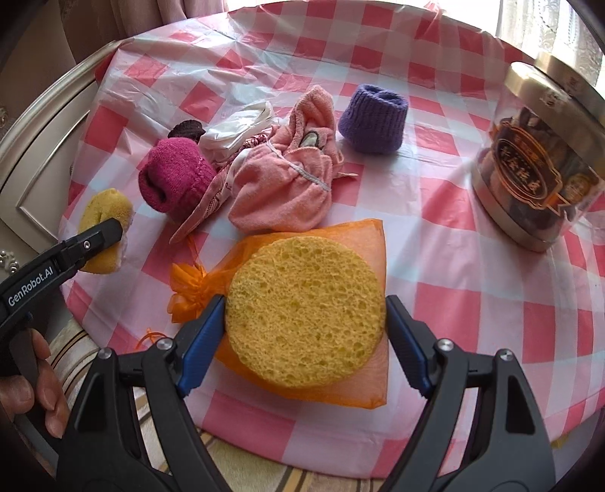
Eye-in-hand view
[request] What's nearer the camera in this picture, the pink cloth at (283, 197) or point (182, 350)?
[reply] point (182, 350)
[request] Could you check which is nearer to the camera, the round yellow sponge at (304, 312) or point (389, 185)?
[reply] round yellow sponge at (304, 312)
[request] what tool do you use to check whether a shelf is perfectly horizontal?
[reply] a spirit level
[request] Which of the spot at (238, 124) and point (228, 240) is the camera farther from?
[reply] spot at (238, 124)
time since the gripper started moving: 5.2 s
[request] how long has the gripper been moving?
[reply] 5.2 s
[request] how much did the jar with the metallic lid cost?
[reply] can't tell from the photo
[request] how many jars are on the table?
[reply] just one
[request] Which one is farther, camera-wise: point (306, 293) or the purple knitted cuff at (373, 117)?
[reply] purple knitted cuff at (373, 117)
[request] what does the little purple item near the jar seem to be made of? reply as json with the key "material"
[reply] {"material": "knitted yarn"}
